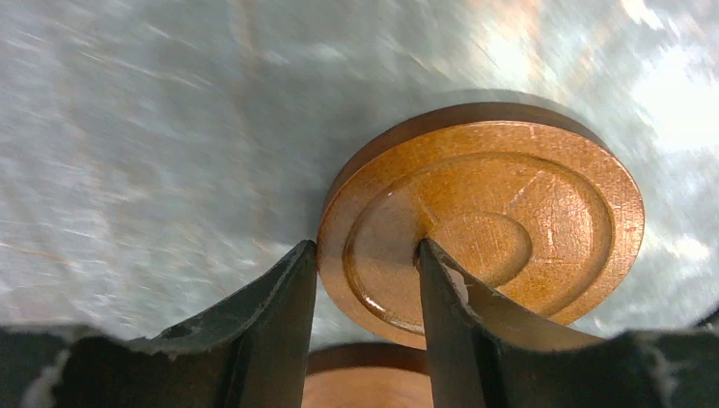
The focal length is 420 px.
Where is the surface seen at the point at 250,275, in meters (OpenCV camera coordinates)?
(-0.043, 0.028, 0.167)

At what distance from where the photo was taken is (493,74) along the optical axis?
0.367ft

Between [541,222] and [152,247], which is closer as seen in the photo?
[541,222]

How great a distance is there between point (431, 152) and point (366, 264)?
52 mm

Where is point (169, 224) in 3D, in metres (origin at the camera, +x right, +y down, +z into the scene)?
(-0.069, 0.007, 0.152)

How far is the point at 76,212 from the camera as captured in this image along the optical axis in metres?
0.150

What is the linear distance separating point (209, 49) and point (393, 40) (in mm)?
49

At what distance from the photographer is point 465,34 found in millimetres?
105

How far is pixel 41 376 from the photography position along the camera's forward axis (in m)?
0.033

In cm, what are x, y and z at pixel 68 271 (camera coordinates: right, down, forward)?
(-11.7, 2.7, 17.1)

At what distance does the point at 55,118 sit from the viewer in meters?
0.126

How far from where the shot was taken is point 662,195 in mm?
134

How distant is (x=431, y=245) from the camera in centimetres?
13.4

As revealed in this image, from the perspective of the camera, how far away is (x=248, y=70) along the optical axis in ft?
0.374

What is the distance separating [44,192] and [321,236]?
0.317 feet

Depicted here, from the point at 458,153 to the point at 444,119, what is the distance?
1.1 centimetres

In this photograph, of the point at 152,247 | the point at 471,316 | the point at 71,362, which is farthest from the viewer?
the point at 152,247

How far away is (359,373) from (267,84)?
136 millimetres

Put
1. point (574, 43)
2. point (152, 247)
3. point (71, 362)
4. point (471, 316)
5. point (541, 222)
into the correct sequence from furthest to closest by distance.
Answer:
point (152, 247)
point (541, 222)
point (574, 43)
point (471, 316)
point (71, 362)

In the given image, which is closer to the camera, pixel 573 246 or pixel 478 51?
pixel 478 51

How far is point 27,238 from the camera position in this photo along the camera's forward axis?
160mm

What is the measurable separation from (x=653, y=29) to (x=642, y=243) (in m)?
0.080
